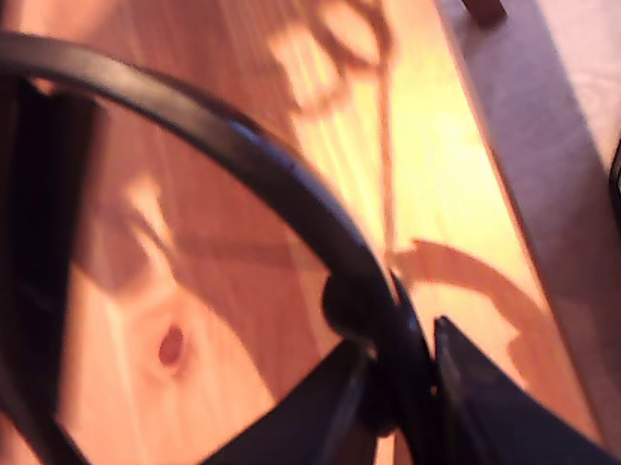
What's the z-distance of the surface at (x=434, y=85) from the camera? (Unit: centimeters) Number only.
23.8

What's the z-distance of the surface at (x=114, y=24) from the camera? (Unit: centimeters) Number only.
30.7

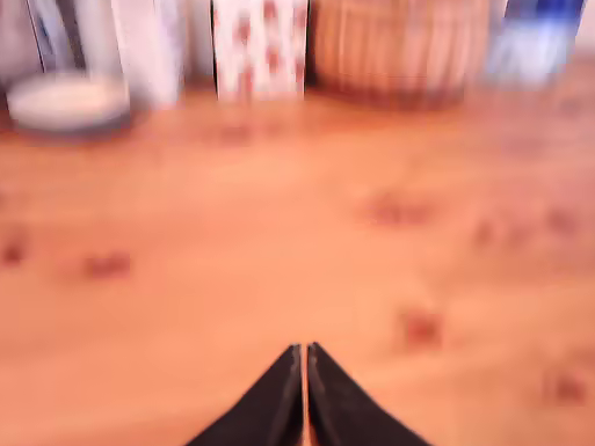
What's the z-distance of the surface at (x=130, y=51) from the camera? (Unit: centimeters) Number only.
57.2

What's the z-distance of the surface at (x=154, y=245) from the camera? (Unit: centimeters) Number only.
39.4

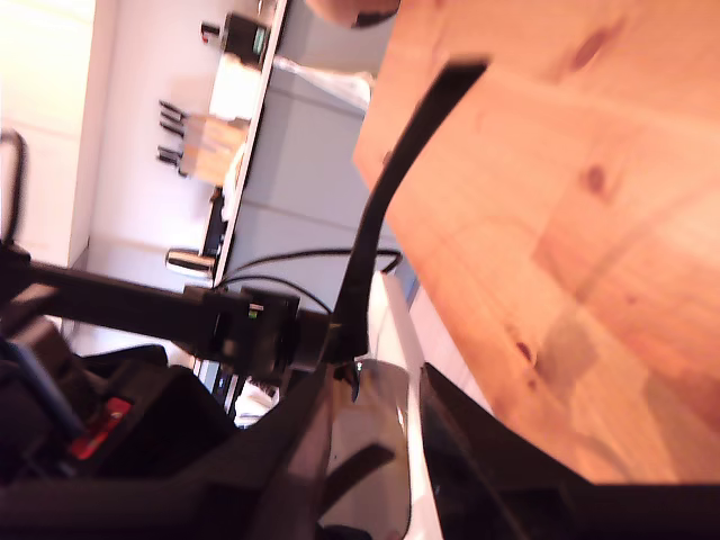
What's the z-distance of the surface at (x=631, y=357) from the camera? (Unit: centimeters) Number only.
21.4

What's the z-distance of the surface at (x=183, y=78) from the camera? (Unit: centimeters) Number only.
220.8

